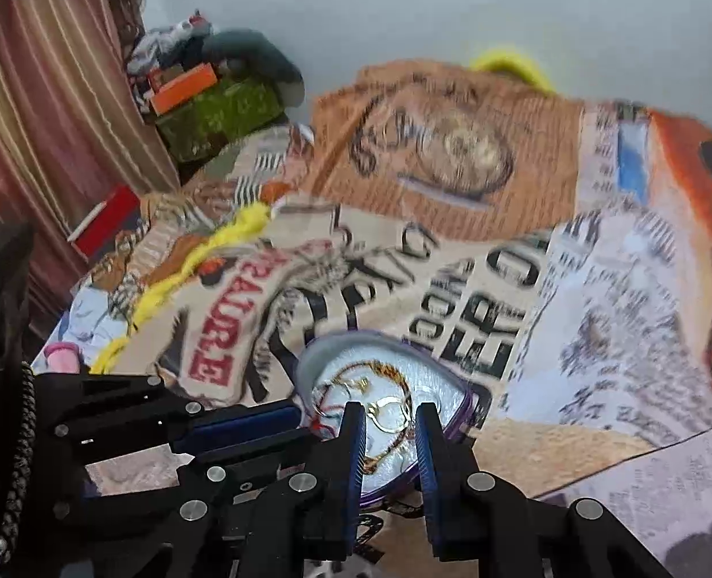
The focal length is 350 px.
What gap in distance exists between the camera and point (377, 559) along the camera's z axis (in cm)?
12.5

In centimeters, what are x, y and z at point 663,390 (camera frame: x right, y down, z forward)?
(18.0, 5.4, 14.3)

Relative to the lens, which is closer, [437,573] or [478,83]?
[437,573]

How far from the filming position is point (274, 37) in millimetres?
1279

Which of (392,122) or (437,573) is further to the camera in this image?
(392,122)

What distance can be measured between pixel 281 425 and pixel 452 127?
43.2 centimetres

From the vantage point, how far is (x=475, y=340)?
0.713 ft

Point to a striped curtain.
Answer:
[23, 92]

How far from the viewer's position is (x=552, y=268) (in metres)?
0.239

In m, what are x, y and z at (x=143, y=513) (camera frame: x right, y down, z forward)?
(-0.065, 0.063, 0.075)

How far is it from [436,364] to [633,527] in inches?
5.34

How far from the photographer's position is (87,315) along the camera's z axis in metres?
0.647

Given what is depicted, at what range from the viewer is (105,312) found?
0.635m

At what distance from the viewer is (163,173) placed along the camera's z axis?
1.536 m

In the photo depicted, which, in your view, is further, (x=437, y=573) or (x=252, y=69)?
(x=252, y=69)

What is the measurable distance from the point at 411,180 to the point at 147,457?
1.306 ft

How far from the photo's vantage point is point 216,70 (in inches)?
46.29

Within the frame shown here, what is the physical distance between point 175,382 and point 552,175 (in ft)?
1.605
